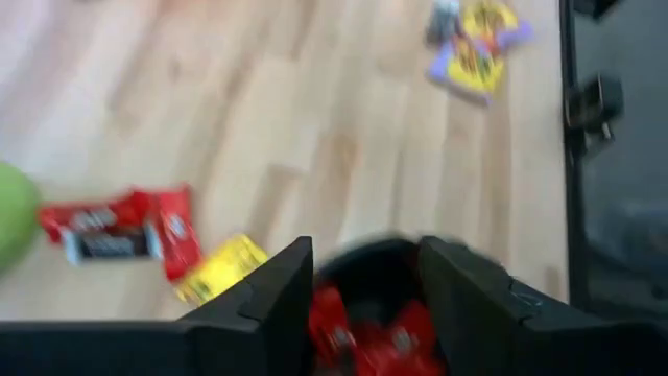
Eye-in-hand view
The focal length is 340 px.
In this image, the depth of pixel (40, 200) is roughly 31 cm.
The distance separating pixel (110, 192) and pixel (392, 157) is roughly 28 cm.
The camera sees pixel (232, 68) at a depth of 38 cm.
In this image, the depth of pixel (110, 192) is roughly 32 cm.
